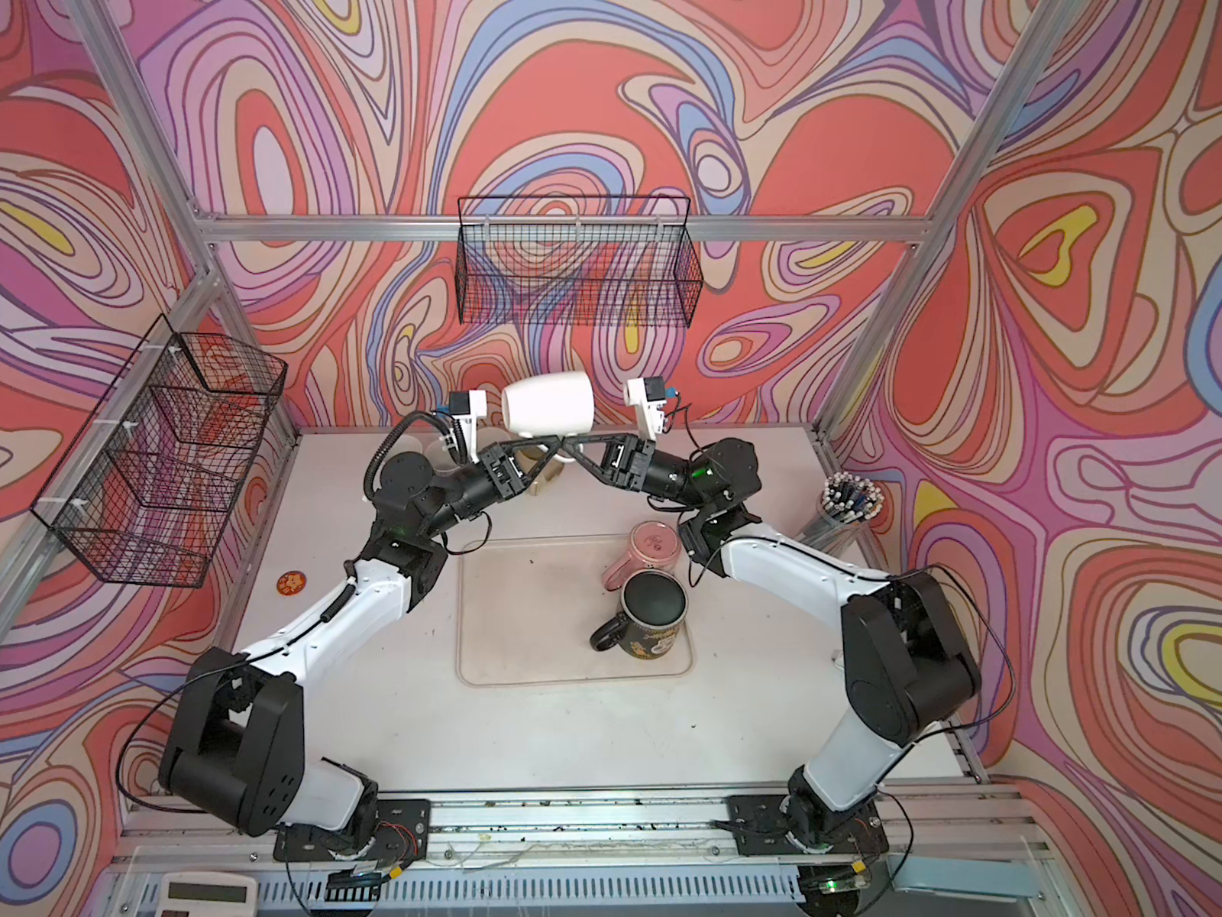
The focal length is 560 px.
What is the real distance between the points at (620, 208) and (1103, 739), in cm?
95.5
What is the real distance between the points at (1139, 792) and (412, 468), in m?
0.879
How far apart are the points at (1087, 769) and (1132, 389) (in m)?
0.455
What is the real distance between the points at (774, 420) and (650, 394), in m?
0.705
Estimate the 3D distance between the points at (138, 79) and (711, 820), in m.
1.272
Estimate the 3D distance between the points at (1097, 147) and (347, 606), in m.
0.996
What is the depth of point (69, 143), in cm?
68.2
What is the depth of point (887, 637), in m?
0.474
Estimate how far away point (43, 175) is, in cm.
64.8
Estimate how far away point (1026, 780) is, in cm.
76.1
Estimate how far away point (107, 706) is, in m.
0.738
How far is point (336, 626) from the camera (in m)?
0.508
